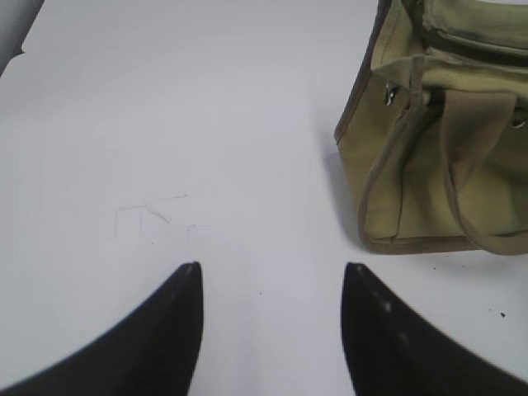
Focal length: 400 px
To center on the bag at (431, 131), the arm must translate right.
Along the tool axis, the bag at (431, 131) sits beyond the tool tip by 9.0 centimetres.
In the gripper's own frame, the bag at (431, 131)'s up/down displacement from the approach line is 2.9 centimetres up.
